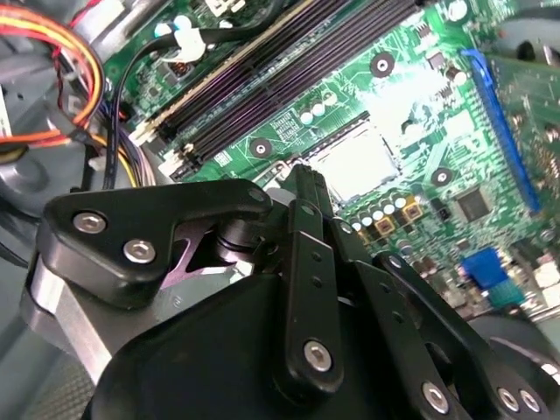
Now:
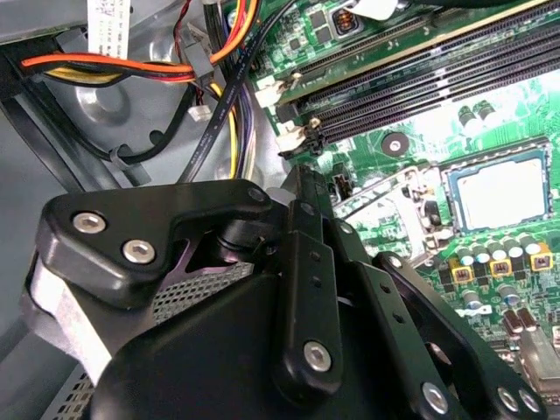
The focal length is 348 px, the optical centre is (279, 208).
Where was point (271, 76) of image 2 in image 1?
[145, 120]
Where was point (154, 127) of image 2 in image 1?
[71, 184]
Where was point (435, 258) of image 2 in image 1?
hidden
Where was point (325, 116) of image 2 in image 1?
[195, 140]
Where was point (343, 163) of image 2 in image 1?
[227, 174]
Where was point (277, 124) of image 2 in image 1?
[164, 156]
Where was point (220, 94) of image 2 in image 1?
[105, 144]
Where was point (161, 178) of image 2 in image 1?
hidden
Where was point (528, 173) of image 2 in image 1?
[366, 143]
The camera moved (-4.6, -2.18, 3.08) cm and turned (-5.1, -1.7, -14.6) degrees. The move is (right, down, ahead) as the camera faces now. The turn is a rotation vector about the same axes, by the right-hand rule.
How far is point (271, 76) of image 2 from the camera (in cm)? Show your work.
In image 1: (145, 120)
Lens distortion: small
Corrected for the turn = (145, 120) rotated by (5.1, 1.7, 14.6) degrees = (184, 57)
Disparity in x = 184 − 271 = -87 px
Pixels from centre = 184 − 279 = -95 px
Depth = (focal length × move right − pixels from centre × move ahead) ÷ disparity = (348 × (-4.6) − (-95) × 3.08) ÷ (-87) = (-1600.8 − (-292.6)) ÷ (-87) = -1308.2 ÷ (-87) = 15.0 cm
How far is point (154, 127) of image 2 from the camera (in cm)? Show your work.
In image 1: (71, 184)
Lens distortion: small
Corrected for the turn = (71, 184) rotated by (5.1, 1.7, 14.6) degrees = (98, 103)
Disparity in x = 98 − 154 = -56 px
Pixels from centre = 98 − 279 = -181 px
Depth = (focal length × move right − pixels from centre × move ahead) ÷ disparity = (348 × (-4.6) − (-181) × 3.08) ÷ (-56) = (-1600.8 − (-557.48)) ÷ (-56) = -1043.32 ÷ (-56) = 18.6 cm
